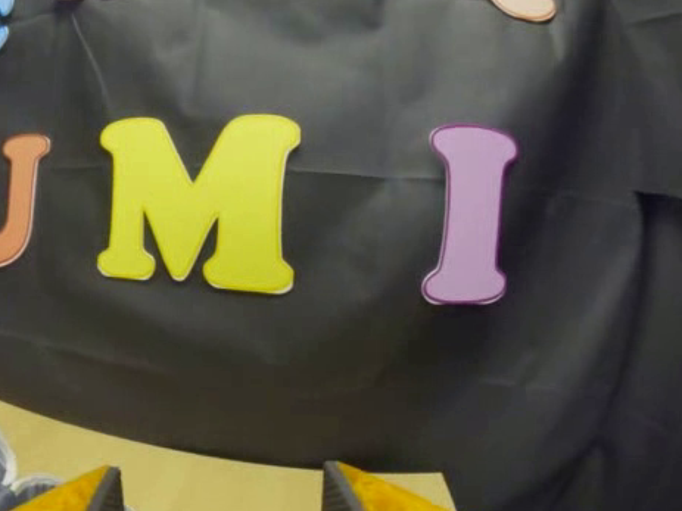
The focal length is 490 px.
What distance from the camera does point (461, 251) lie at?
2.456ft

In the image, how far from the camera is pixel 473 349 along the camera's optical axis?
78.2 cm

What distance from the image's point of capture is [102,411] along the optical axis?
821 mm

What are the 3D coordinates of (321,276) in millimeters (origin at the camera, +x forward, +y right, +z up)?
(751, -28, -35)

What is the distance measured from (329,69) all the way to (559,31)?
17.71 inches

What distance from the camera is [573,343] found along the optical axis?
0.795 m

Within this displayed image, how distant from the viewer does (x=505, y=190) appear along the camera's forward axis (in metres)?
0.747

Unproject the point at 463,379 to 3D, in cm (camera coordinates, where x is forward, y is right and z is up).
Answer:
(78.9, 21.8, -22.8)

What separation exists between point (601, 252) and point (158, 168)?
793 mm

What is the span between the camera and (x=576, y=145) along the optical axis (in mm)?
770

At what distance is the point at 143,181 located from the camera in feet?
2.519

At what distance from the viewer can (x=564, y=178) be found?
772mm

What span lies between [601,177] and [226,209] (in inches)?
26.22

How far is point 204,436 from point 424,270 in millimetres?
519

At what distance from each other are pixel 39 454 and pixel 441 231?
85.7 cm

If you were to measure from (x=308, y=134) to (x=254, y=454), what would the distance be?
2.094 ft

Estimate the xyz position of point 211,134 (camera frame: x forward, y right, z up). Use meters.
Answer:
(0.754, -0.201, 0.229)

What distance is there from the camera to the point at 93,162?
79.2 centimetres
